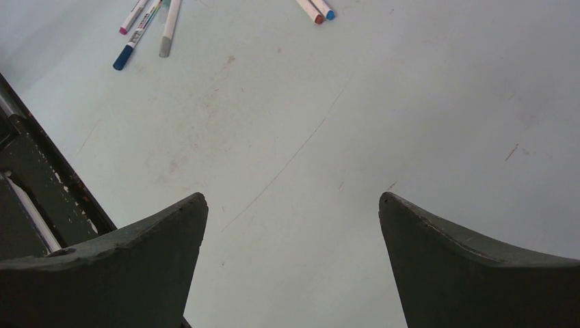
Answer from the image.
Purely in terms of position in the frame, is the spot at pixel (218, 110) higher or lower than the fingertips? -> higher
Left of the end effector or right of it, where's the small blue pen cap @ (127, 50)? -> left
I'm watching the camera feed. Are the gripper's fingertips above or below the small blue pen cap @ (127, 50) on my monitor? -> below
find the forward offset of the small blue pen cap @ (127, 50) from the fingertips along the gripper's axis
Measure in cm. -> 33.8
